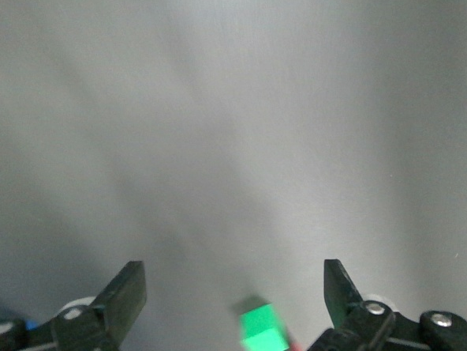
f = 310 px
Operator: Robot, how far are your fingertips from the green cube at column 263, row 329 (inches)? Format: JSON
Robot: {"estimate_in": 7.6}
